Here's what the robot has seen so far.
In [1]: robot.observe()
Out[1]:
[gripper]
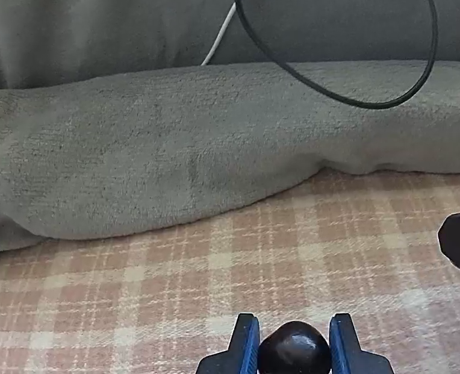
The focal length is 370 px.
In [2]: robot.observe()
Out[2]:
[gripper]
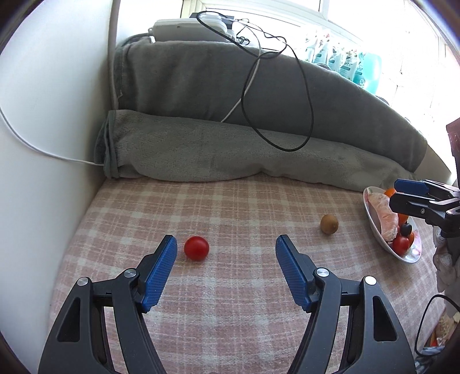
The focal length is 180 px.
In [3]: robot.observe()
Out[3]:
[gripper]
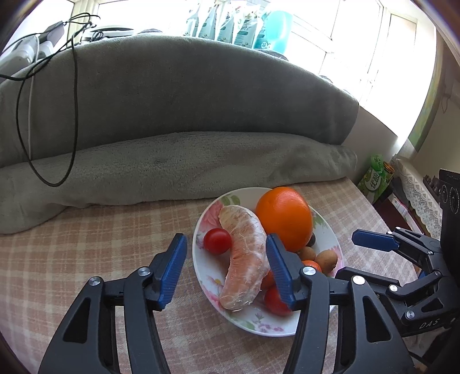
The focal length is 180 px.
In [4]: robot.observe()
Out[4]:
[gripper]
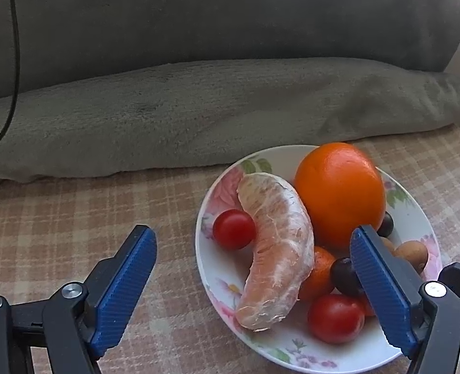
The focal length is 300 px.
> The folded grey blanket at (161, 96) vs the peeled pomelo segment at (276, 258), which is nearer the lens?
The peeled pomelo segment.
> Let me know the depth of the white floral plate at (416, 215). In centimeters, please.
Approx. 21.1cm.
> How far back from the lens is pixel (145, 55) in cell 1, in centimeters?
Approx. 22.6cm.
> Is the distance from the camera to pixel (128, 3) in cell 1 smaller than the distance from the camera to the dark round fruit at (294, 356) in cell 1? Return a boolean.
False
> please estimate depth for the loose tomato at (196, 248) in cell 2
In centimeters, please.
Approx. 16.4cm.
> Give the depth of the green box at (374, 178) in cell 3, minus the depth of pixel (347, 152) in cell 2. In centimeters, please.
26.7cm.
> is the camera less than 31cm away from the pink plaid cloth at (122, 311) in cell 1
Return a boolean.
True
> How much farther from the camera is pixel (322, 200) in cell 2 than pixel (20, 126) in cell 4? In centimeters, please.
8.1cm.
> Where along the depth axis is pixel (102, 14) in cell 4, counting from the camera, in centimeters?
Approx. 18.4cm.
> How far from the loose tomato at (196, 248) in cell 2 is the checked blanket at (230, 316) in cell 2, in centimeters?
Approx. 7.4cm.
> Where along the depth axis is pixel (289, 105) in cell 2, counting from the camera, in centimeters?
Approx. 24.8cm.
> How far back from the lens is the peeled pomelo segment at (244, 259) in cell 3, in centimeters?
Approx. 13.7cm.
